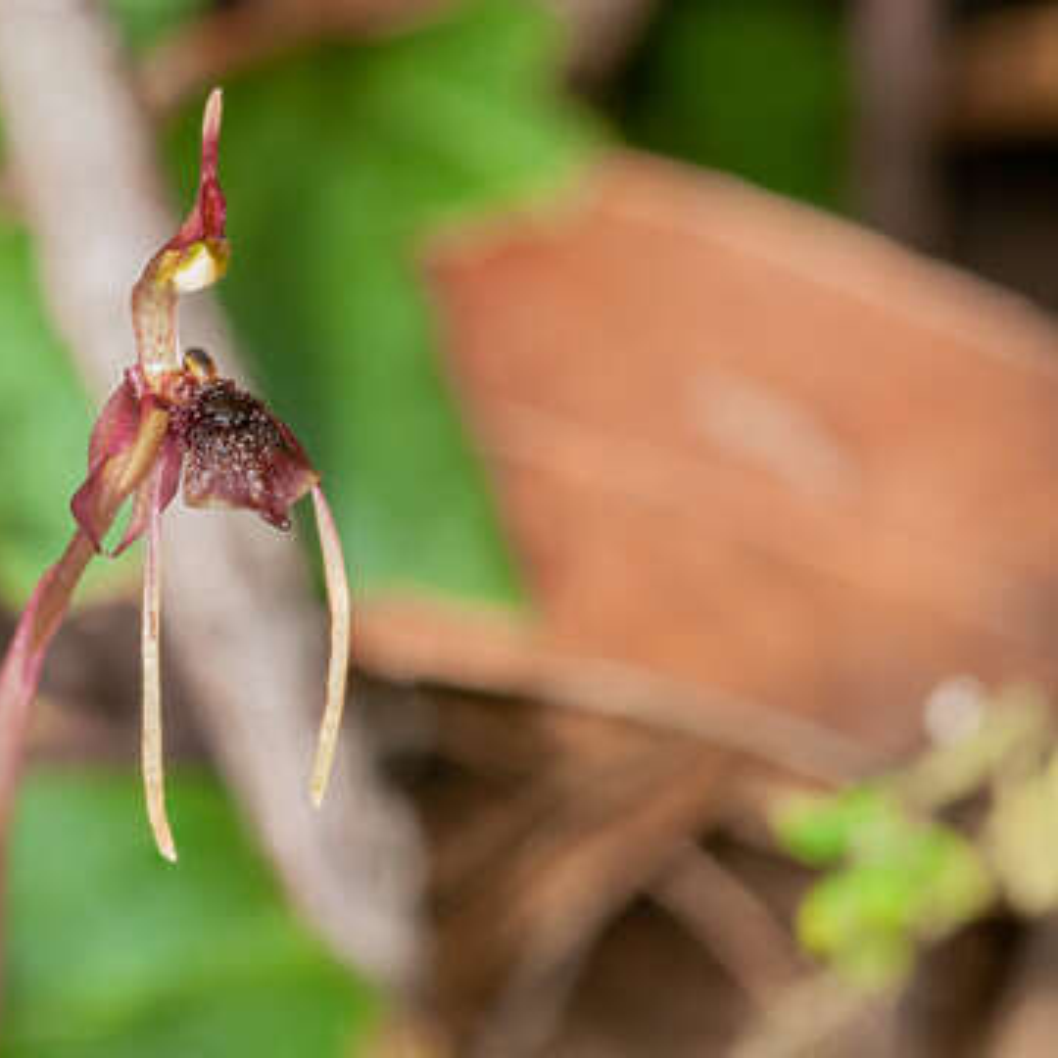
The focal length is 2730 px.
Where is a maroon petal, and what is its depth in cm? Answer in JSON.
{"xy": [110, 462], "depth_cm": 7.8}
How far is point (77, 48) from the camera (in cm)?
11.0
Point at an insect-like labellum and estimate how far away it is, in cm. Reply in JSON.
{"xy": [239, 454], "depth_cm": 7.9}
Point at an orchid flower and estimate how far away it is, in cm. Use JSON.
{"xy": [151, 477], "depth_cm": 8.0}
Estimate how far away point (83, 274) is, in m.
0.116
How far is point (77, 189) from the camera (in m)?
0.115
